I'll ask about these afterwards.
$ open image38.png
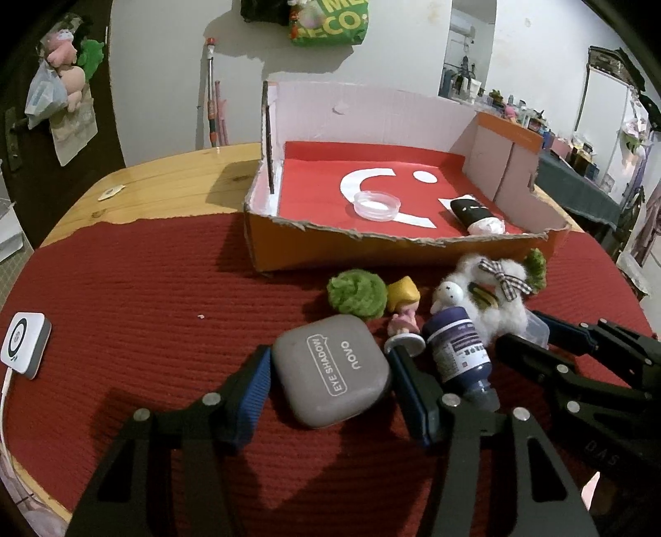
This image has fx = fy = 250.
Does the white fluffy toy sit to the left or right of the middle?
right
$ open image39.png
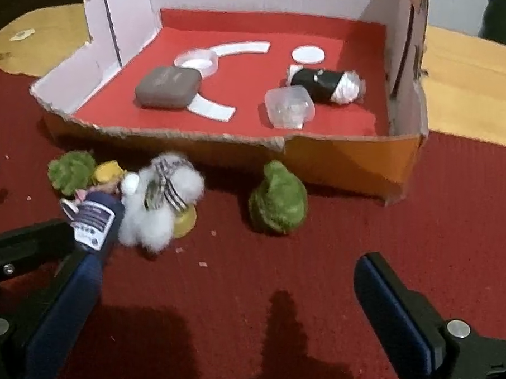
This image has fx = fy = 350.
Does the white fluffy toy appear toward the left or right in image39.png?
left
